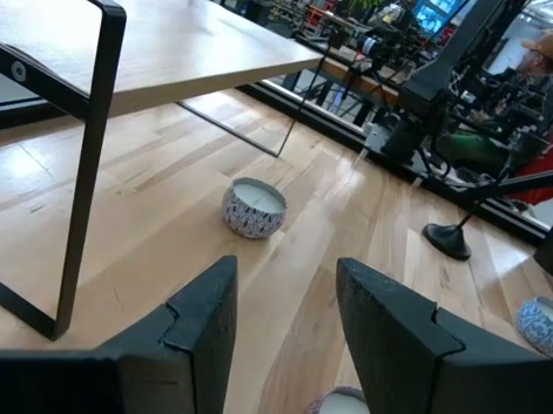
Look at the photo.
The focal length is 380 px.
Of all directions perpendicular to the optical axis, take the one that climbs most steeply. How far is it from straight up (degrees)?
28
